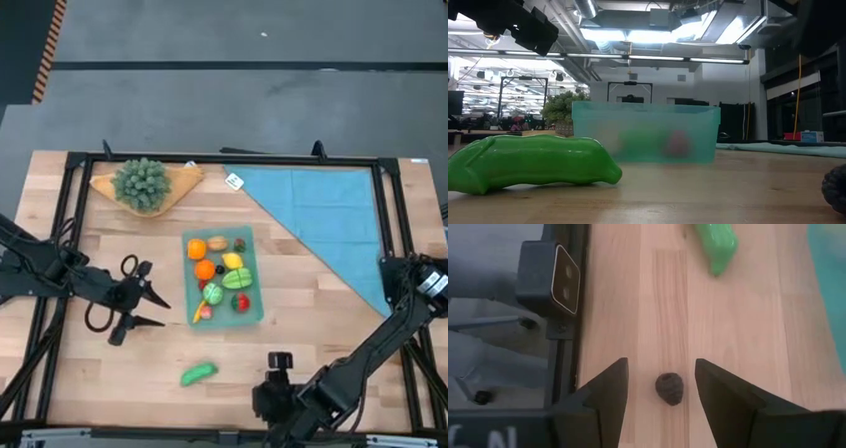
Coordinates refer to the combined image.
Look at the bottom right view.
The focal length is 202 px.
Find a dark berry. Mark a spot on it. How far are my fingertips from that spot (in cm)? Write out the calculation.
Where the fingertips would meet: at (666, 368), depth ≈ 10.9 cm
Dark berry: at (670, 388), depth ≈ 15.7 cm
Ahead = object depth − fingertip depth = 15.7 − 10.9 = 4.8 cm
Right of the fingertips ≈ 0.8 cm
Down from the fingertips ≈ 2.4 cm
Distance = √(ahead² + right² + down²) = √(4.8² + 0.8² + 2.4²) = 5.4 cm
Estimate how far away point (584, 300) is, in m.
0.189
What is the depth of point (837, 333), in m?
0.193
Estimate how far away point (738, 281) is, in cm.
20.0
